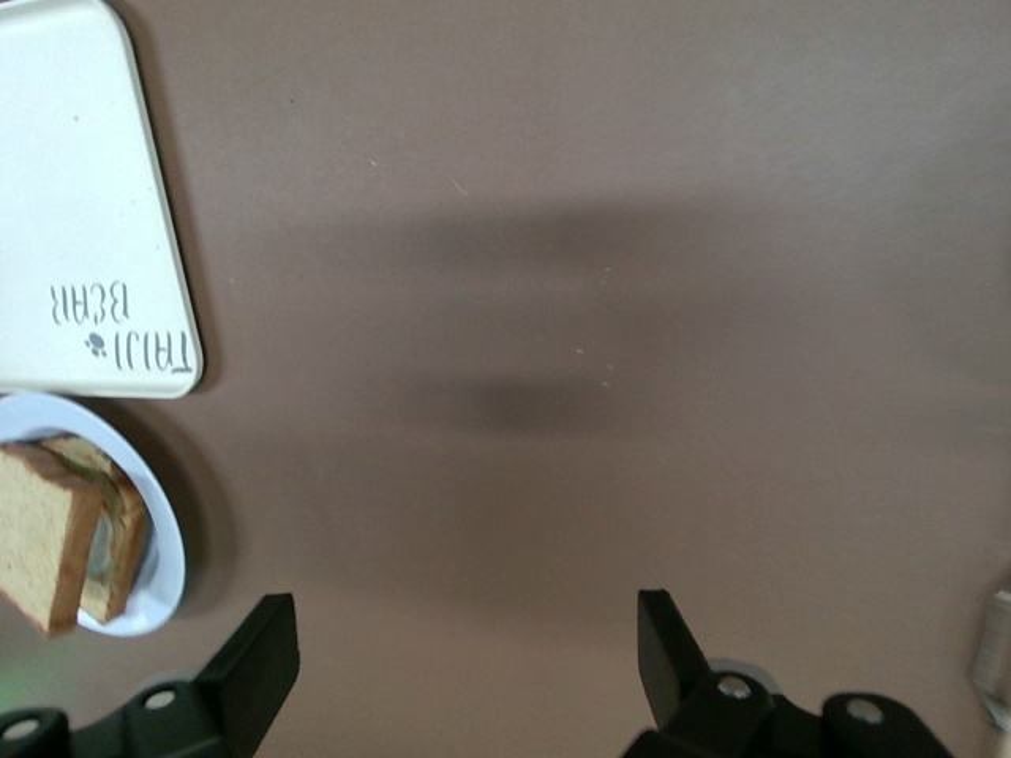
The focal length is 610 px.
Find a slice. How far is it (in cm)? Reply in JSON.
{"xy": [51, 506], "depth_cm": 43.9}
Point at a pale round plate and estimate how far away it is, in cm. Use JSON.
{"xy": [29, 417], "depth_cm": 47.8}
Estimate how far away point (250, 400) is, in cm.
44.2
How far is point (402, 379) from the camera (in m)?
0.40
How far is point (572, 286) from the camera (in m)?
0.34
